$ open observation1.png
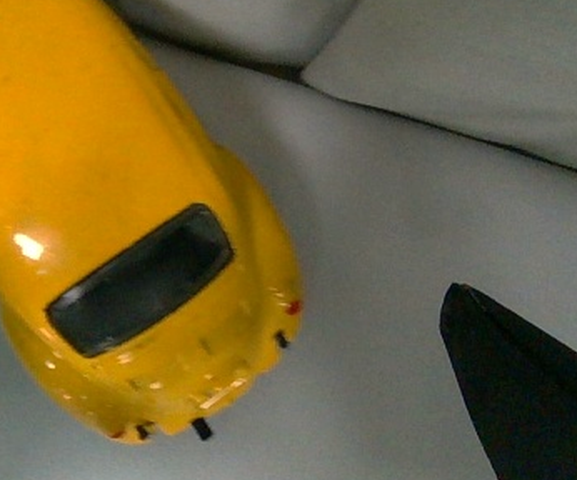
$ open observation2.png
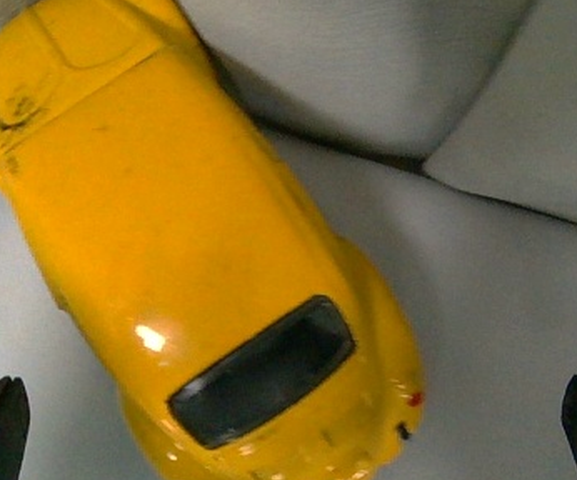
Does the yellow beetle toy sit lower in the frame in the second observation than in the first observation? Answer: Yes.
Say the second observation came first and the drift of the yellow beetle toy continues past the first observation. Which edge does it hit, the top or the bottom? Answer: The top.
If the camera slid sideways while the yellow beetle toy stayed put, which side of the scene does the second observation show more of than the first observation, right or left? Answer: Left.
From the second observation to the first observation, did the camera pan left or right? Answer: Right.
